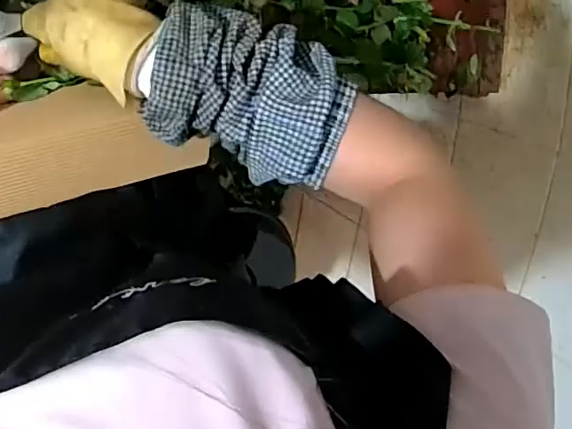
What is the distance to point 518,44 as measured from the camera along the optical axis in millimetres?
982

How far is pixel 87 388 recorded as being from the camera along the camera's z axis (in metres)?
0.219

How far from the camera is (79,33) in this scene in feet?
1.221

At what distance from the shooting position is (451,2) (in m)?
0.852
